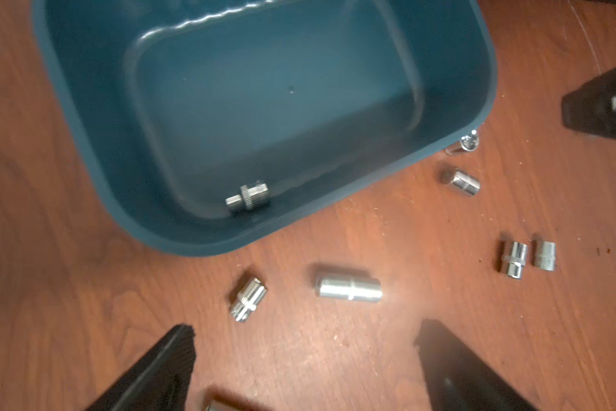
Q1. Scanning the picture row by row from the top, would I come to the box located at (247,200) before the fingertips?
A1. yes

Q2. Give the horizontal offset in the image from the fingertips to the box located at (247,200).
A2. left: 4.2 cm

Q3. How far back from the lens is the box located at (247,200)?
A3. 18.1 cm

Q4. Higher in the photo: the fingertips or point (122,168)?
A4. point (122,168)

